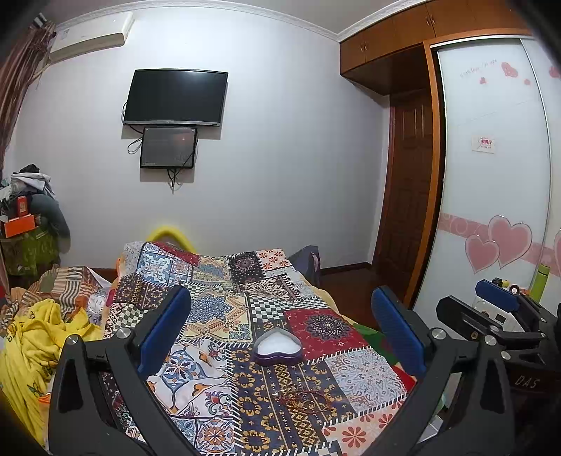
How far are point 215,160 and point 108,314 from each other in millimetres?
1253

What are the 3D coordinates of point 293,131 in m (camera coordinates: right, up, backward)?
(0.104, 0.775, -1.644)

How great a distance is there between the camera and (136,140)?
3.877ft

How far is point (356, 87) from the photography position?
1775 millimetres

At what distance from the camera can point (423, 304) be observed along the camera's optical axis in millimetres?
1073

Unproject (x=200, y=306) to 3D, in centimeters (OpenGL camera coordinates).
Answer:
(-21.8, -21.7, -52.3)

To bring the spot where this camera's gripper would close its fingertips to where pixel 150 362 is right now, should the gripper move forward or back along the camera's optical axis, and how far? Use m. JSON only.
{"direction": "back", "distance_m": 0.069}

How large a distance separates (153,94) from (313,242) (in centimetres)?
182.3

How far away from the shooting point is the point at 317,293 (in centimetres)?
78.8

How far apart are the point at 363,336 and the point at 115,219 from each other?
1.654 meters

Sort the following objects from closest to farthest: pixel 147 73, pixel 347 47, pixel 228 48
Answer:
pixel 147 73 < pixel 228 48 < pixel 347 47

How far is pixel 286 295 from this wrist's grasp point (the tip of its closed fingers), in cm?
64.0

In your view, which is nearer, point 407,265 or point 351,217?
point 407,265

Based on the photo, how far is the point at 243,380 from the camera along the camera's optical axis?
31.6cm

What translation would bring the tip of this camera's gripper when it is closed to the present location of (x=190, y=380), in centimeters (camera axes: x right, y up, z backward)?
(-15.3, -22.5, -14.0)

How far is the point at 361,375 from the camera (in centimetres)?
31.0

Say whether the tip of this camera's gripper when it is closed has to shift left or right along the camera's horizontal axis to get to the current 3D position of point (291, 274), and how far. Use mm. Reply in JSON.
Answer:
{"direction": "right", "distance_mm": 43}

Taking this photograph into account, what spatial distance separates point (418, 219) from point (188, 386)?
6.459 ft

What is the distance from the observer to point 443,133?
0.907m

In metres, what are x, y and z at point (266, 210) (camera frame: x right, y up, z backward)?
(-0.120, 0.121, -1.718)

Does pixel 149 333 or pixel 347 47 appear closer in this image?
pixel 149 333

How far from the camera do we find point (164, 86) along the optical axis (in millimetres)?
1102

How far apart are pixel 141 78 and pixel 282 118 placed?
1.162 meters

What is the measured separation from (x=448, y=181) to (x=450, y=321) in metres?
1.237

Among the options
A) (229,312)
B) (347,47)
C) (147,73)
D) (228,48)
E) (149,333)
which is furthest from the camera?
(347,47)

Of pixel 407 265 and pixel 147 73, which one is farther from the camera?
pixel 407 265

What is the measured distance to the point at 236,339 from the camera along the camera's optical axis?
434mm
